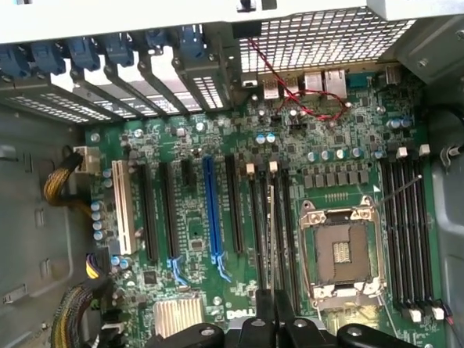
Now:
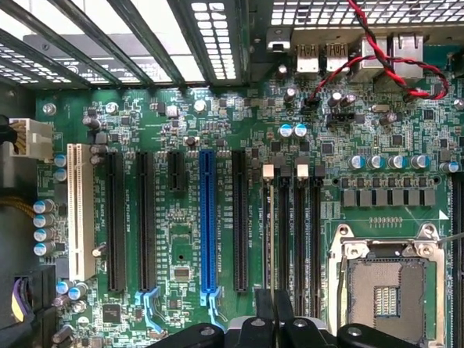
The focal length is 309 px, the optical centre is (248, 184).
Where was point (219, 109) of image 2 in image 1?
[213, 128]
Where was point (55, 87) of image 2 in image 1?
[99, 122]
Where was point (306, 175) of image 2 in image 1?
[276, 168]
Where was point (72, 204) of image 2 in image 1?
[118, 202]
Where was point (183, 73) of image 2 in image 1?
[186, 105]
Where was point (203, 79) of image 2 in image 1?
[200, 108]
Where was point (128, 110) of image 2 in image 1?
[150, 134]
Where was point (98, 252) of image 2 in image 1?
[139, 234]
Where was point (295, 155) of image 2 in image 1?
[269, 155]
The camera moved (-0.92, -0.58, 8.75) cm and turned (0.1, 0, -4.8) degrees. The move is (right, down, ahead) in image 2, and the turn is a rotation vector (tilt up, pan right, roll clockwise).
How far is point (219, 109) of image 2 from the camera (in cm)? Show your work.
Match in image 1: (213, 128)
Lens distortion: small
With the camera's turn undone = (213, 128) rotated by (-0.1, 0, 4.8) degrees = (218, 126)
Shift in y = 126 - 109 = 17 px
Pixels from centre = 126 - 184 = -58 px
Depth = (focal length * move down - pixels from centre * move ahead) / shift = (309 * (-0.58) - (-58) * 8.75) / 17 = (-179.22 - (-507.5)) / 17 = 328.28 / 17 = 19.3 cm
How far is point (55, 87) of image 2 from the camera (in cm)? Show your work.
Match in image 1: (99, 122)
Lens distortion: small
With the camera's turn undone = (99, 122) rotated by (-0.1, 0, 4.8) degrees = (105, 110)
Shift in x = 105 - 55 = 50 px
Pixels from centre = 105 - 248 = -143 px
Depth = (focal length * move right - pixels from centre * move ahead) / shift = (309 * (-0.92) - (-143) * 8.75) / 50 = (-284.28 - (-1251.25)) / 50 = 966.97 / 50 = 19.3 cm
